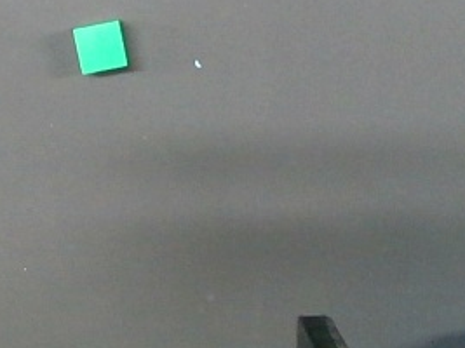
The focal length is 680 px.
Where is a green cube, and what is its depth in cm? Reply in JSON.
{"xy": [100, 42], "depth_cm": 52.9}
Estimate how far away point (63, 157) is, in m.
0.560
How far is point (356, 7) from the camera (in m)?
0.548
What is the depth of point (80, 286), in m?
0.579
